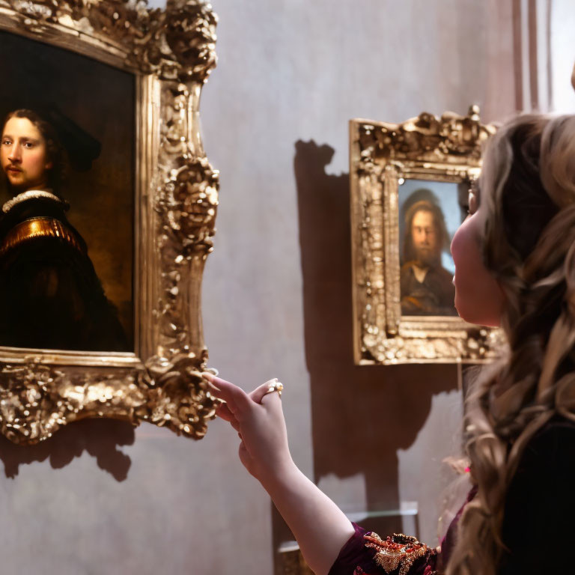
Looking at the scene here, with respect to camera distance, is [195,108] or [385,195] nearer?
[195,108]

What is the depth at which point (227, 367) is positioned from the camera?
12.0 feet

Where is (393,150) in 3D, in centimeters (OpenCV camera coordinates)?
(51, -65, 411)

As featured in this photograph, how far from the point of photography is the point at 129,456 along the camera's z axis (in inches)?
129

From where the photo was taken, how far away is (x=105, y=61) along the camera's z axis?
316 centimetres

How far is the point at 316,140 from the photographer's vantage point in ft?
13.4

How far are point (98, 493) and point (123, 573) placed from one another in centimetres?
33

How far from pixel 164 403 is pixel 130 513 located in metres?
0.46

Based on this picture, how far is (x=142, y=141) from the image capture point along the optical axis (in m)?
3.26

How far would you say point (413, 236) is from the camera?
4.14 meters

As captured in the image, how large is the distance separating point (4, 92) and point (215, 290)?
122cm

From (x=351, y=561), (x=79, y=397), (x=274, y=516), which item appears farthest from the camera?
(x=274, y=516)

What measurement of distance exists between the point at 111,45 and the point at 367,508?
7.77 ft

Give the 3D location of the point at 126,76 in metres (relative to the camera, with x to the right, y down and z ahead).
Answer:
(-0.61, -0.80, 3.25)

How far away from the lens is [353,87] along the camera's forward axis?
168 inches

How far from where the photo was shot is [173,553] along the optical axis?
3.38m

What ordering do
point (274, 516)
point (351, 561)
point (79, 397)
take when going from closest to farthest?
1. point (351, 561)
2. point (79, 397)
3. point (274, 516)

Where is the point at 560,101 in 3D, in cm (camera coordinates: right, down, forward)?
(157, -107, 494)

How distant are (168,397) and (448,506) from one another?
1.67 meters

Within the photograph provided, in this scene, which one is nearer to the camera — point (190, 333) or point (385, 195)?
point (190, 333)

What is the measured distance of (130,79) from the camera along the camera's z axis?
326cm

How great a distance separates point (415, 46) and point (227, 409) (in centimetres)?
295

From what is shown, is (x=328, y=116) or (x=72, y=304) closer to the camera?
(x=72, y=304)
